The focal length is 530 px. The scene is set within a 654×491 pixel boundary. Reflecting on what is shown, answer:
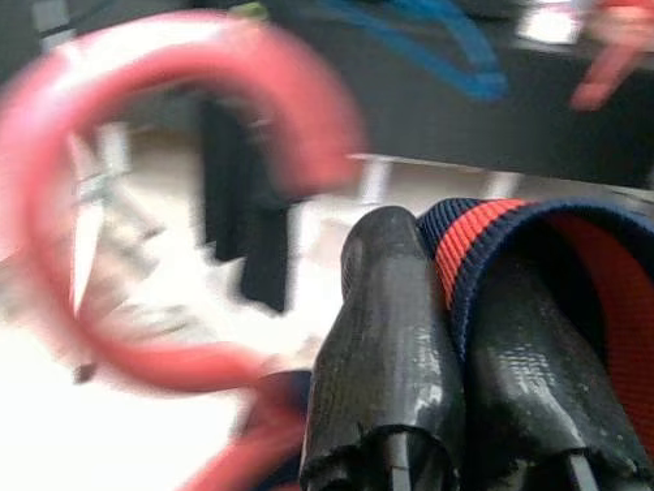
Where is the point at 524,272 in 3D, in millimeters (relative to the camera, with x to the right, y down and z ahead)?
(24, 3, 64)

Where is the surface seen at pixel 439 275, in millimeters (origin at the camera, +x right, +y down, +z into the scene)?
(14, 4, 64)

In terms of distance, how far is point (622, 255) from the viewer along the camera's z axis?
6.9 cm

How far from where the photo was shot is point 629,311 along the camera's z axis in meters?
0.07

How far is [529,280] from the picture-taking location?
2.47 inches

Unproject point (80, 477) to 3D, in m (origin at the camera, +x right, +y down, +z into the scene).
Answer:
(-0.394, 0.371, 0.841)

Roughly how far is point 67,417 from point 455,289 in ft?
3.28

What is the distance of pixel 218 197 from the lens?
92.1 centimetres

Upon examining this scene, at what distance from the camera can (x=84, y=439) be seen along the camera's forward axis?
0.88 m

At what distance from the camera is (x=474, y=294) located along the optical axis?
0.06 meters

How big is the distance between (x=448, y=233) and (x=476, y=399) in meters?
0.02

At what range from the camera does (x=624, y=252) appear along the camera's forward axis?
0.07 m

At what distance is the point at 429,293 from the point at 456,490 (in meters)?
0.02

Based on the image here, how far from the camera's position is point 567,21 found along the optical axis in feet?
3.65

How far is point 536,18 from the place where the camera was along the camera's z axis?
112.4cm
